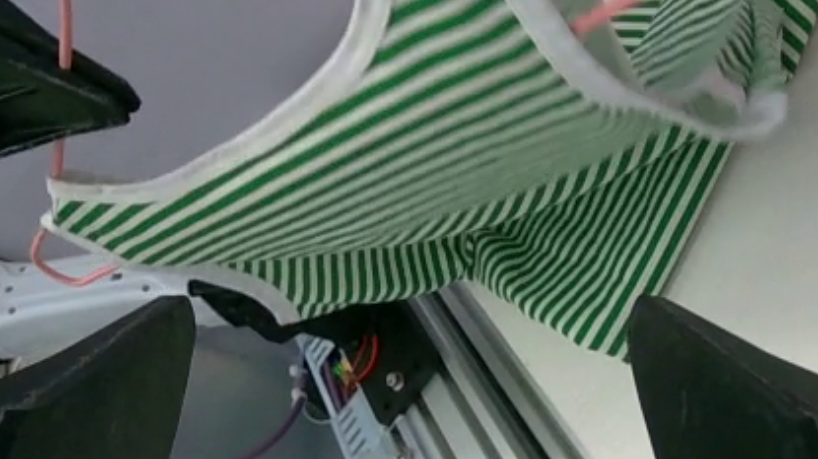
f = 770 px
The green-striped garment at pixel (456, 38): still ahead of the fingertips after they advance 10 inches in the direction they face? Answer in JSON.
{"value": false}

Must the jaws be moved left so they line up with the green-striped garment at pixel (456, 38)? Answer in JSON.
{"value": false}

